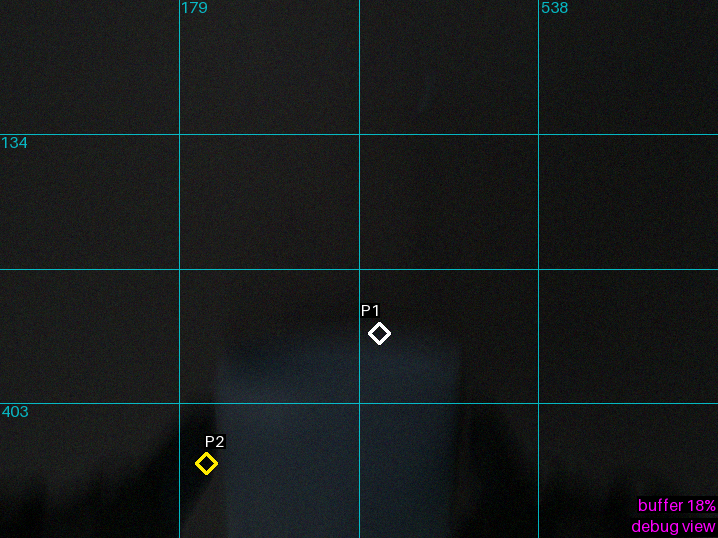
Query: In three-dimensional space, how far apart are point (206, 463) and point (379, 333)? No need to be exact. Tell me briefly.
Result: Around 8 cm.
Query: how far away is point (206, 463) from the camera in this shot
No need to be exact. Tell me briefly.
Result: That's 14 cm.
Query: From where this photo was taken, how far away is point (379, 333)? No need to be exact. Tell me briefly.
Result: That's 18 cm.
